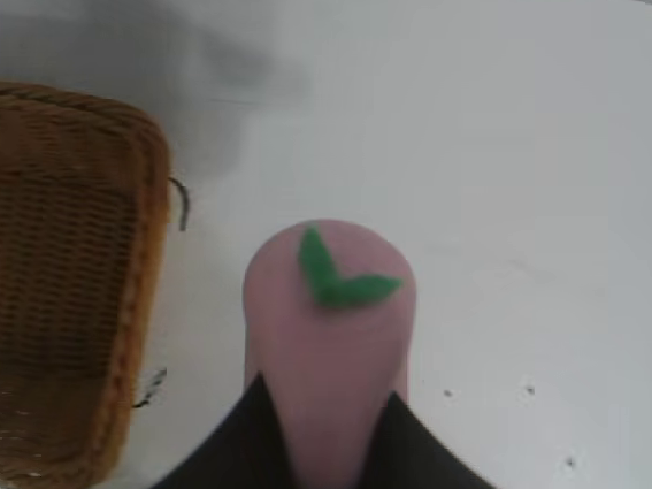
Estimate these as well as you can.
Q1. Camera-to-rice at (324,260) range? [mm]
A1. rice not found

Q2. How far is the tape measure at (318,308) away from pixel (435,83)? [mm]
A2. no tape measure in view

